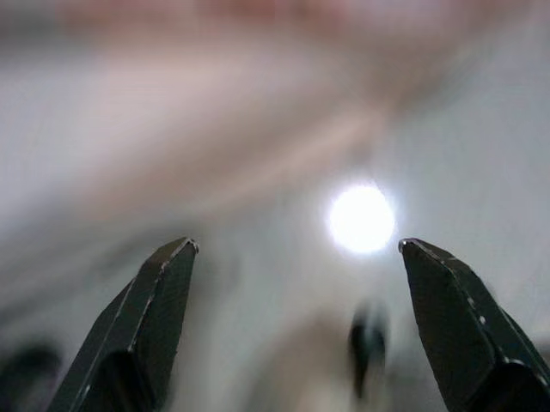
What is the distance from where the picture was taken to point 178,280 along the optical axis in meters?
0.094

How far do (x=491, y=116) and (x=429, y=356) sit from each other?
91.6 centimetres

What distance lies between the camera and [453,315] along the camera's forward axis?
8.0cm

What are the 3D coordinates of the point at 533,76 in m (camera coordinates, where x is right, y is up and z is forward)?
(0.613, 0.305, 0.836)

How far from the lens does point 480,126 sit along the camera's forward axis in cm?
82.5

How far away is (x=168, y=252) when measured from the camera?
0.316ft

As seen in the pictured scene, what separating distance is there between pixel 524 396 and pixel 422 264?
0.039m

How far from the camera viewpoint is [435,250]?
99 millimetres

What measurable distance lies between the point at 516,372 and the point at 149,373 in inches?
2.81

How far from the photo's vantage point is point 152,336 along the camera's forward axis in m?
0.075

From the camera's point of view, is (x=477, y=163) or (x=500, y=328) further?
(x=477, y=163)

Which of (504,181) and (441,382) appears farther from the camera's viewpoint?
(504,181)

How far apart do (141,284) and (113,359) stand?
18 mm

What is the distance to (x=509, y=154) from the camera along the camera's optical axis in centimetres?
84.5

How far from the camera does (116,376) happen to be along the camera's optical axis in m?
0.066

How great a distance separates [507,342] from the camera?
6.8 cm

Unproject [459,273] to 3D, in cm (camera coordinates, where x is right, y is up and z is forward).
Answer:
(4.4, -1.7, 8.5)

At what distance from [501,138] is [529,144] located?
0.243 feet

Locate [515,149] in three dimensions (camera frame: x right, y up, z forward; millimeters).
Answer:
(577, 132, 846)
